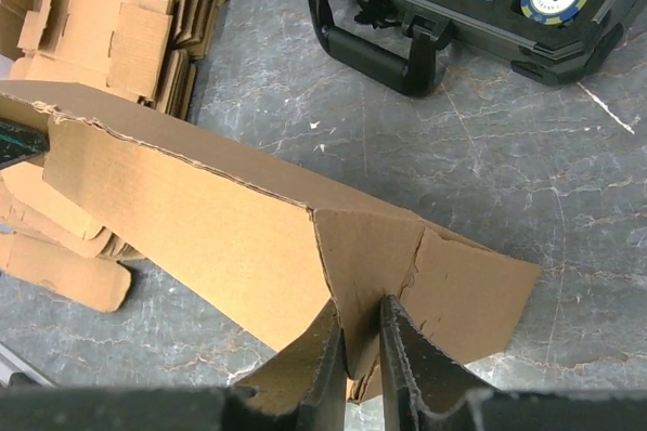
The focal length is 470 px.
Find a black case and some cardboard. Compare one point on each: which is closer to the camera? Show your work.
Black case: pixel (554, 54), depth ~ 27.0 cm
Cardboard: pixel (91, 282), depth ~ 54.5 cm
Depths: 27.0 < 54.5
Answer: black case
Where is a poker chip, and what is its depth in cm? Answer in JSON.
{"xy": [551, 11], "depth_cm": 27.8}
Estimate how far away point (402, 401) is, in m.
0.07
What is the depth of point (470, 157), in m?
0.34
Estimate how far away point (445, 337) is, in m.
0.20
